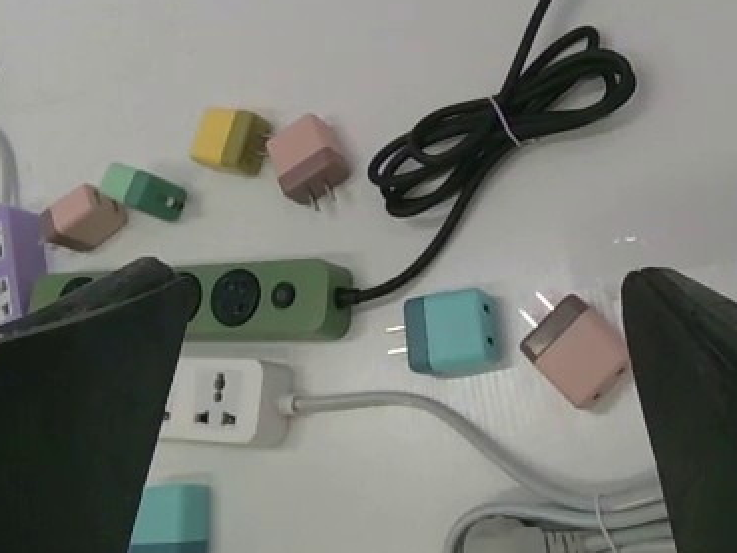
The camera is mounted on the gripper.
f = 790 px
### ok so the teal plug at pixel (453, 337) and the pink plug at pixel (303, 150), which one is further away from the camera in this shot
the pink plug

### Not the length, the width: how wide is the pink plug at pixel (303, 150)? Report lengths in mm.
~43 mm

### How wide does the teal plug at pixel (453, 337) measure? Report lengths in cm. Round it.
~5 cm

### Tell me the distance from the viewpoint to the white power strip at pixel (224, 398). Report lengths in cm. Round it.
~47 cm

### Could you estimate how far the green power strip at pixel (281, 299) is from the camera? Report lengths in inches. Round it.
~19 in

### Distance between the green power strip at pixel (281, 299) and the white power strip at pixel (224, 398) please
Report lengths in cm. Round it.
~7 cm

